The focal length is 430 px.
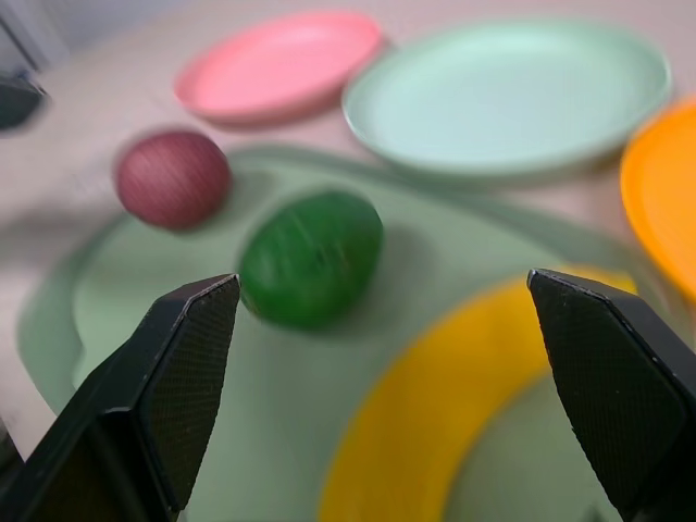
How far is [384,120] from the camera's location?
30.0cm

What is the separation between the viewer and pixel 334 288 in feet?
0.54

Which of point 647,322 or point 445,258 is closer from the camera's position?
point 647,322

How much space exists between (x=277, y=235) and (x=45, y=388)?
0.468 ft

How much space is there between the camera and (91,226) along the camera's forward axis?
301 mm

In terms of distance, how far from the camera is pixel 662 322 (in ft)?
0.23

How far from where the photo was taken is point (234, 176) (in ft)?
0.97

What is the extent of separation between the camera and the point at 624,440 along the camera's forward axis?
68 millimetres

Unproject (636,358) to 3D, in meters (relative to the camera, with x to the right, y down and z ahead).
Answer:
(0.045, 0.015, 0.065)

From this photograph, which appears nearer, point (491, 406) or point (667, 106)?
point (491, 406)

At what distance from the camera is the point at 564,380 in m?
0.09

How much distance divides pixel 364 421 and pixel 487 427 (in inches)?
1.62

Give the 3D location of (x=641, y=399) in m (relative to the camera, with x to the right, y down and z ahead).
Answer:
(0.045, 0.021, 0.064)

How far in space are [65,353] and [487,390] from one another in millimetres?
204

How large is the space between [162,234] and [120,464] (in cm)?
23.2

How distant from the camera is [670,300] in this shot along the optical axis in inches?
6.50

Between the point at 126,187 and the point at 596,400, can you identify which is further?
the point at 126,187
